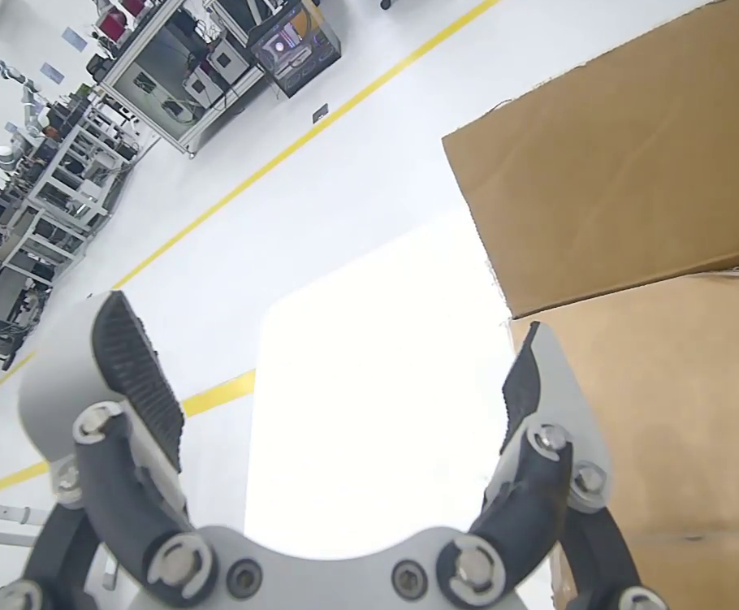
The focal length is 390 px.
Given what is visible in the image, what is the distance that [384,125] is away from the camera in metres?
1.895

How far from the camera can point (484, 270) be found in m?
0.484

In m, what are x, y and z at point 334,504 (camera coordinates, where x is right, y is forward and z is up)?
(-0.040, 0.444, -0.231)

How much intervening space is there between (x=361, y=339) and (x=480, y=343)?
16.4cm

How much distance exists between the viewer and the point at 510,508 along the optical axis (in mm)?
76

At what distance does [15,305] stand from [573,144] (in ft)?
19.176

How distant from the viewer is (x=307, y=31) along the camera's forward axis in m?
2.445

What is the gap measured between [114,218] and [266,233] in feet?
9.885

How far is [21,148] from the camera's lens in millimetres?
3662

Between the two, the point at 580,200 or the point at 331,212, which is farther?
the point at 331,212

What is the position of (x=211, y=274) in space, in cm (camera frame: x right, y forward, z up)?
(-91.6, 218.0, 18.0)

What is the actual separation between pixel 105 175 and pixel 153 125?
6.029 feet

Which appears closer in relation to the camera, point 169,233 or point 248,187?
point 248,187

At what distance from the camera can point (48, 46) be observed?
4653 mm

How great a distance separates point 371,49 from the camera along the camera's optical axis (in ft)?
7.716

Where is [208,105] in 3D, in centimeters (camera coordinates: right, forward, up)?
(-131.9, 304.0, 164.6)

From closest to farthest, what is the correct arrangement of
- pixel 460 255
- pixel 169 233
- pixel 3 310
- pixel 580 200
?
pixel 580 200, pixel 460 255, pixel 169 233, pixel 3 310

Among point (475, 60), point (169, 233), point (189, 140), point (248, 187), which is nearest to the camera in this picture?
point (475, 60)

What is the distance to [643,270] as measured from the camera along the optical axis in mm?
219

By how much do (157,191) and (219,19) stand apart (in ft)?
5.269

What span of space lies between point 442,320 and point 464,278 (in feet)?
0.200

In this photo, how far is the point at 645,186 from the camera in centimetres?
21.6

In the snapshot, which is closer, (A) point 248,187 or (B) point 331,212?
(B) point 331,212
